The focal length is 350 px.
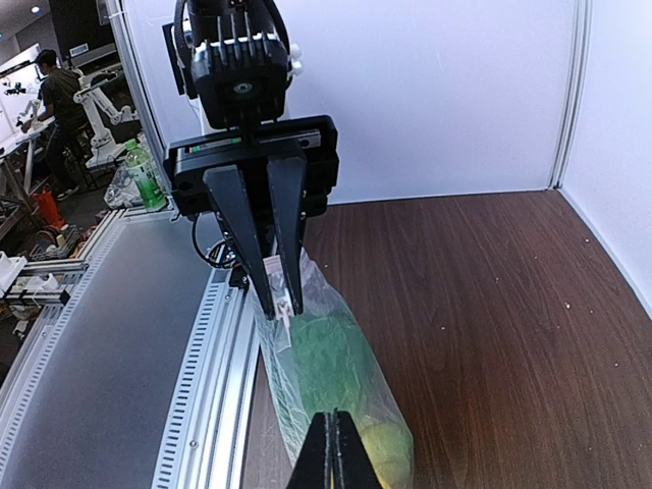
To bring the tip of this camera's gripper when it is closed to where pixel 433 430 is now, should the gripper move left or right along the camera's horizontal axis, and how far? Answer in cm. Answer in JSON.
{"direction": "right", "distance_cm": 13.0}

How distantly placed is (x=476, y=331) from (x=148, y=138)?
2.636ft

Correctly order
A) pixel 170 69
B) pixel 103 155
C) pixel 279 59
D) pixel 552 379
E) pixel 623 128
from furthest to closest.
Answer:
1. pixel 103 155
2. pixel 170 69
3. pixel 623 128
4. pixel 552 379
5. pixel 279 59

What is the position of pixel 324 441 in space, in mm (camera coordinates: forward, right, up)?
(74, -2, -48)

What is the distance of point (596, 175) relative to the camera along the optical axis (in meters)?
0.623

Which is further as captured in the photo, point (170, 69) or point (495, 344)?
point (170, 69)

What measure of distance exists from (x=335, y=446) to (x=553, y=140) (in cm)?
92.2

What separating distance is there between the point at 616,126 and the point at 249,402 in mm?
858

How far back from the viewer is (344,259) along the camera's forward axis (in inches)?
25.63

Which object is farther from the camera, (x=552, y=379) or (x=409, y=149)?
(x=409, y=149)

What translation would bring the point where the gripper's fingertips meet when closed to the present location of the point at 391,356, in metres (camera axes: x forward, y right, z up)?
(0.391, 0.087, -0.112)

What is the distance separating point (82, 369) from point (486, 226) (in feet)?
2.788

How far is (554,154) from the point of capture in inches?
29.67

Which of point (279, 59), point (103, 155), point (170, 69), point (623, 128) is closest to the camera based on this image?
point (279, 59)

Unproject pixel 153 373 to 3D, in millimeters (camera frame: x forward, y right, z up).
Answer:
(487, -291, -214)

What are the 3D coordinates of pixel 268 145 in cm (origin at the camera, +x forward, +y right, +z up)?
(17.8, -3.3, 5.2)

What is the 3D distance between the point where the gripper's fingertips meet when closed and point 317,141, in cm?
15.1

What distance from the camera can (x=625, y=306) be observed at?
1.528ft

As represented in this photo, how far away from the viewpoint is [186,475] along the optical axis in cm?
35.9

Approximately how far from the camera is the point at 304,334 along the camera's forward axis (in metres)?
0.160

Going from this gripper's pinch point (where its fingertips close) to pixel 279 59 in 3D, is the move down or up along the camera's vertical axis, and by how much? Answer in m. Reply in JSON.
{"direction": "up", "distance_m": 0.121}

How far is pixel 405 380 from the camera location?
17.68 inches

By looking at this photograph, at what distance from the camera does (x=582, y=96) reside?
0.620 m

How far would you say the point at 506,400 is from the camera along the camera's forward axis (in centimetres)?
39.7

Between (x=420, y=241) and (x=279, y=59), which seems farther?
(x=420, y=241)

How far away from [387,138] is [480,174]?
26.0cm

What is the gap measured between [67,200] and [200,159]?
3852mm
